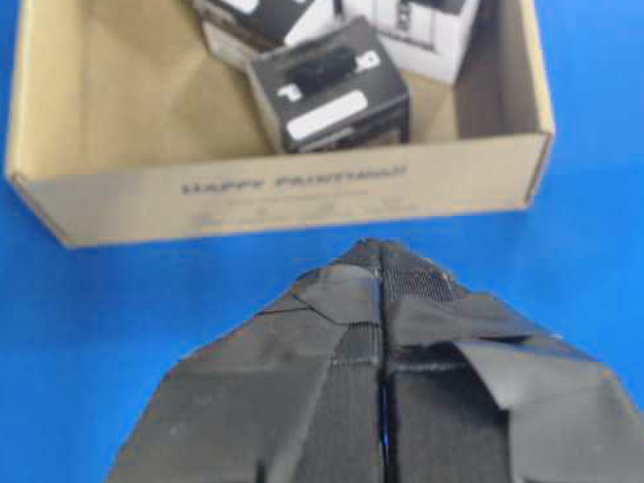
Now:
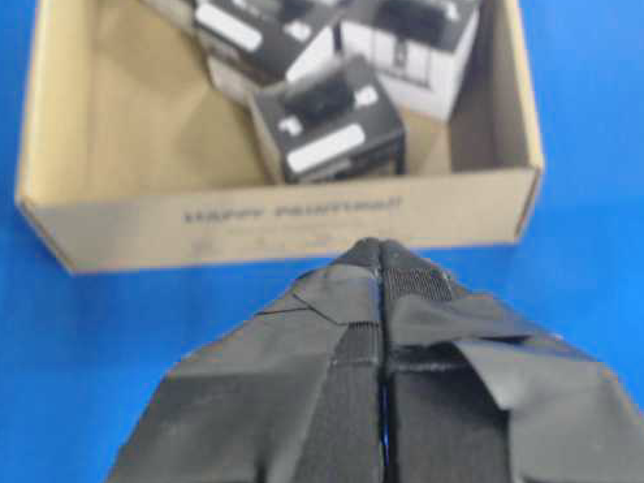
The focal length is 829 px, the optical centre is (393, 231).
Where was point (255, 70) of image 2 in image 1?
[252, 36]
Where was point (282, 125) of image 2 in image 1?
[282, 93]
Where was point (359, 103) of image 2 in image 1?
[361, 68]
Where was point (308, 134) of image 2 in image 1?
[308, 102]
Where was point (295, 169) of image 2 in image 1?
[296, 138]
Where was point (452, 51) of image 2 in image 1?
[457, 11]
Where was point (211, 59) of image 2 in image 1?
[207, 24]
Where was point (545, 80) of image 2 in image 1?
[554, 39]
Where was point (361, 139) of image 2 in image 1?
[363, 106]
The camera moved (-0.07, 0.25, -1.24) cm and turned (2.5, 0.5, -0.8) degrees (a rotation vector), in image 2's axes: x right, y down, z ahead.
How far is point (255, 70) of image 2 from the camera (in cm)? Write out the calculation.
Same point in image 1: (252, 36)
Lens distortion: small
With the camera's turn undone = (252, 36) rotated by (-2.5, -0.5, 0.8) degrees = (248, 72)
Shift in x = 248 − 255 = -7 px, too small to triangulate
Depth by eye ≈ 39.4 cm
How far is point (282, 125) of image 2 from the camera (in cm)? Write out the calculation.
Same point in image 1: (282, 93)
Lens distortion: small
With the camera's turn undone = (282, 93) rotated by (-2.5, -0.5, 0.8) degrees = (277, 128)
Shift in x = 277 − 282 = -5 px, too small to triangulate
Depth by eye ≈ 37.1 cm
